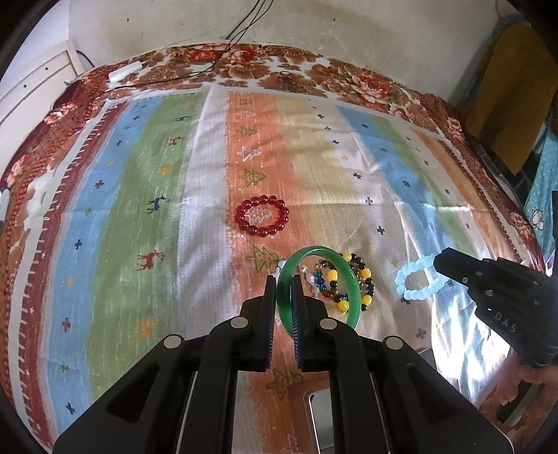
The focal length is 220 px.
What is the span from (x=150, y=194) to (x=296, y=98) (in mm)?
479

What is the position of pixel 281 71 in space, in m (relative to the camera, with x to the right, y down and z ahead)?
(-0.002, -0.564, 0.608)

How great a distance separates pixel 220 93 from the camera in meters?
0.47

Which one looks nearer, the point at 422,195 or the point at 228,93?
the point at 422,195

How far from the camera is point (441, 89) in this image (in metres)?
0.77

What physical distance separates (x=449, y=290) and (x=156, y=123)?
0.67m

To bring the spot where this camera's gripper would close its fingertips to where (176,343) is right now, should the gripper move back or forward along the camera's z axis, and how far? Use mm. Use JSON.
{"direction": "back", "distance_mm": 68}

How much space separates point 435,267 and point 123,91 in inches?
33.35

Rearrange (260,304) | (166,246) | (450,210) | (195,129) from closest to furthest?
1. (260,304)
2. (166,246)
3. (195,129)
4. (450,210)

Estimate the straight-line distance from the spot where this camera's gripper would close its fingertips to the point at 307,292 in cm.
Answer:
12.3

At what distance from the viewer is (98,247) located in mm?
206

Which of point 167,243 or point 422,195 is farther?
point 422,195

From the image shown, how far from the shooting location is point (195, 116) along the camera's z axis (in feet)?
1.29

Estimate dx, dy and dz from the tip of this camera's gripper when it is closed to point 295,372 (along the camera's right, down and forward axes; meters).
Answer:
(0.014, 0.114, 0.059)

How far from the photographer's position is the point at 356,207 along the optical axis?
0.33m

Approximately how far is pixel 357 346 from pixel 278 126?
17.59 inches

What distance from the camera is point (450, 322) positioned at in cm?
24.6

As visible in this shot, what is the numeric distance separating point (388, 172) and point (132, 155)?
51.3cm

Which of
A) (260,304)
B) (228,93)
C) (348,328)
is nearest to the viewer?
(348,328)

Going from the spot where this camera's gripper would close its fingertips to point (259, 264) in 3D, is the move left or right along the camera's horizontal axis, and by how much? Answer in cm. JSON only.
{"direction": "left", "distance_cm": 2.7}

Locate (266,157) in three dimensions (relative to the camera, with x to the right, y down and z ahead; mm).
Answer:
(-27, -127, 359)

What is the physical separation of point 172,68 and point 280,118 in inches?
19.41

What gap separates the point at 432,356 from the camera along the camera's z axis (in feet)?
0.65

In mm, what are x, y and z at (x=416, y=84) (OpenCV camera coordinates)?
(718, -785, 782)

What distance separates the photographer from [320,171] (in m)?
0.36

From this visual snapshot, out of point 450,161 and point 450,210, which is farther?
point 450,161

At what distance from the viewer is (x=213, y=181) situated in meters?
0.31
